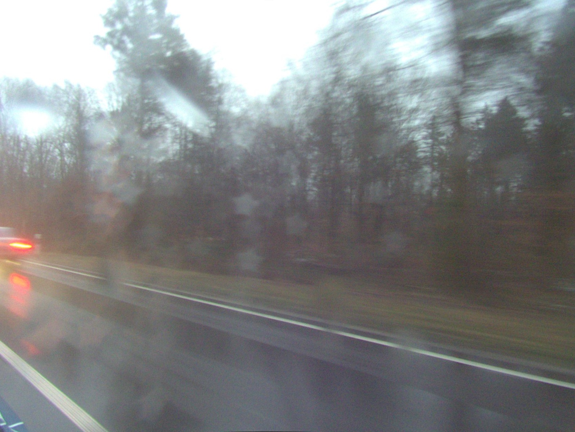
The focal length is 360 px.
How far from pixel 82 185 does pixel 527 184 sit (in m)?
32.3

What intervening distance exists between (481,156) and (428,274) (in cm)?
352

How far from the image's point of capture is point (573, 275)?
16084 millimetres

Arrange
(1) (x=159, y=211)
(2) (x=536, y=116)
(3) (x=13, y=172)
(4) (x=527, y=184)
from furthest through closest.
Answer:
1. (3) (x=13, y=172)
2. (1) (x=159, y=211)
3. (4) (x=527, y=184)
4. (2) (x=536, y=116)

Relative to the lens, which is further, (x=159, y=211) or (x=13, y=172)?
(x=13, y=172)

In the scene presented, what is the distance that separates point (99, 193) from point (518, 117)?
2987 centimetres

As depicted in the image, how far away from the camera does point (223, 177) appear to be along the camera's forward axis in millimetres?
24259

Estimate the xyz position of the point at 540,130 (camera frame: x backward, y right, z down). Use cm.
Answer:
(-901, 614, -201)

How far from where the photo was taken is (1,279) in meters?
9.39

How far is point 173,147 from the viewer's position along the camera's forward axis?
28749mm

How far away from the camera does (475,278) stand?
1047cm

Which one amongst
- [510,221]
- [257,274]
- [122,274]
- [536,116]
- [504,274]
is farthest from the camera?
[510,221]

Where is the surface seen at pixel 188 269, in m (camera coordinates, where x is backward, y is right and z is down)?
(-15.58, -4.37, 2.29)

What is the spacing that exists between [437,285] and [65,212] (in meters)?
29.0

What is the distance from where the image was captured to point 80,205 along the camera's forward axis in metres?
30.1

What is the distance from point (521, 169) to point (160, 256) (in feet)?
50.9

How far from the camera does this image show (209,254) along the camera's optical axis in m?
17.8

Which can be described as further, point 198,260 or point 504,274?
point 198,260

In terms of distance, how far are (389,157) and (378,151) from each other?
237 centimetres

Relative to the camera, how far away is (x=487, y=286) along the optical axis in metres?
9.99

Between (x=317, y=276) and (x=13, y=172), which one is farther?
(x=13, y=172)

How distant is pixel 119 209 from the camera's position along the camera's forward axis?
117 feet

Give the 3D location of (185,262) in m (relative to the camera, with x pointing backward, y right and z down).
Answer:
(-15.98, -4.63, 2.06)
